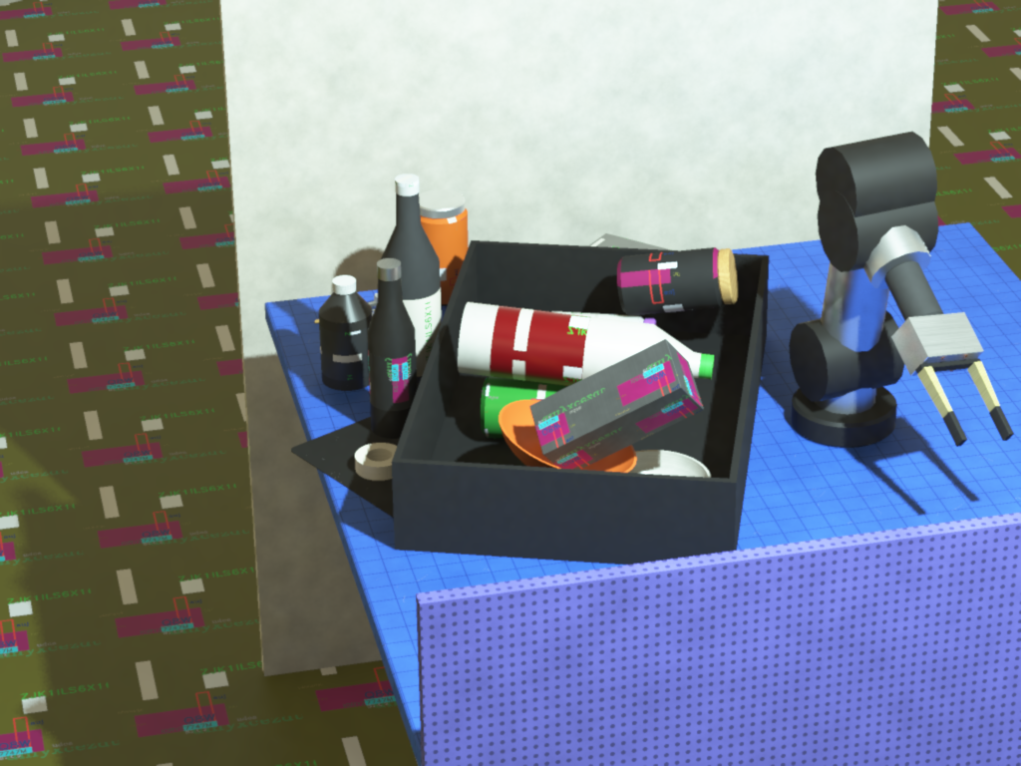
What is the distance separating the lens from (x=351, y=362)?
3711mm

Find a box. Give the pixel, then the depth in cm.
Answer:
(616,407), 334.7 cm

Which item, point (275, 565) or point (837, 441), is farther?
point (275, 565)

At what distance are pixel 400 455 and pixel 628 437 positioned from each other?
0.272 metres

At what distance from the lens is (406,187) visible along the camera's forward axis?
3.573m

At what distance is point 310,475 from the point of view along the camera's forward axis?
14.240 ft

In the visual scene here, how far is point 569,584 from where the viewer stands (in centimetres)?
287.0

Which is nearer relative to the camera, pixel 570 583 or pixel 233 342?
pixel 570 583

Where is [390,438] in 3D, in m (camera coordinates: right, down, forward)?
(-0.152, 0.070, 3.615)

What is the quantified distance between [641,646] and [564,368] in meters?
0.656

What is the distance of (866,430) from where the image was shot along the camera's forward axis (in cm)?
357.0

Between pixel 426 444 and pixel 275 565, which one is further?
pixel 275 565

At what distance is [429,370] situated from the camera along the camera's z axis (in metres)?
3.522

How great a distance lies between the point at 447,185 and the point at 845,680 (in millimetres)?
1380

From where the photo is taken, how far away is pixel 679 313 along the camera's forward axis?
384.5 cm

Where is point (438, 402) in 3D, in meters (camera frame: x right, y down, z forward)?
(-0.091, 0.024, 3.591)

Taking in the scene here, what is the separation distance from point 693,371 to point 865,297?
0.750 ft

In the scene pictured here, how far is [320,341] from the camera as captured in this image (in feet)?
12.215
